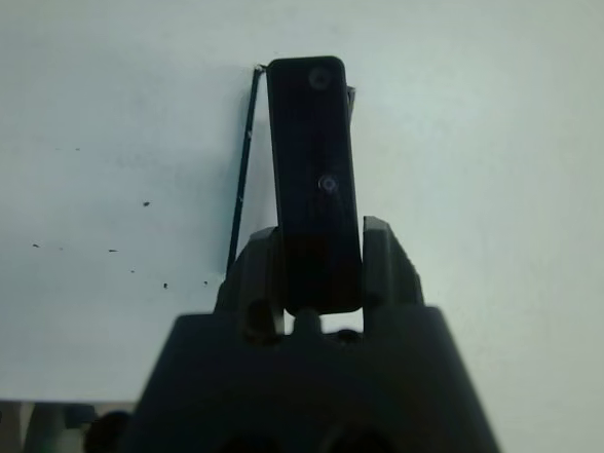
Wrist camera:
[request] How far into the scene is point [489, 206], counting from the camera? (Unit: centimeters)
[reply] 19.2 cm
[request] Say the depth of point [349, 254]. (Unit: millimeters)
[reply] 102 mm
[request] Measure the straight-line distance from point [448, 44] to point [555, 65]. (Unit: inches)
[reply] 3.0 in
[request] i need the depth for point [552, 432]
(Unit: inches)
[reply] 8.4 in
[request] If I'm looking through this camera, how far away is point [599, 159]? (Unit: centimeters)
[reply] 20.0 cm
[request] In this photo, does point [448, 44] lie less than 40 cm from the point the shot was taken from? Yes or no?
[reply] Yes
